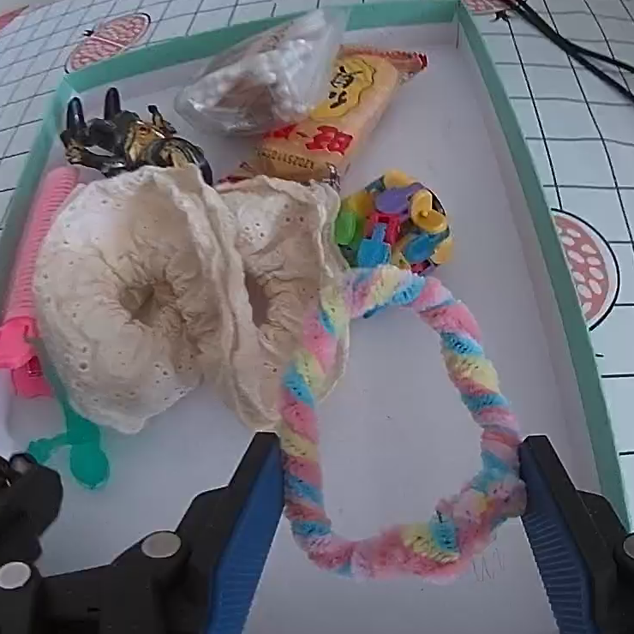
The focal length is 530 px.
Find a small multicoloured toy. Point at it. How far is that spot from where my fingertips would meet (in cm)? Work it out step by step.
Where the fingertips would meet: at (399, 449), depth ≈ 12.9 cm
Small multicoloured toy: at (392, 222), depth ≈ 16.8 cm
Forward = object depth - fingertip depth = 16.8 - 12.9 = 3.9 cm
Right of the fingertips ≈ -0.2 cm
Down from the fingertips ≈ -6.3 cm
Straight-line distance = √(forward² + right² + down²) = √(3.9² + (-0.2)² + (-6.3)²) = 7.4 cm
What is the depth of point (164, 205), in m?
0.159
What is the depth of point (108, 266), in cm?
16.1
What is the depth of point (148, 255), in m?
0.167
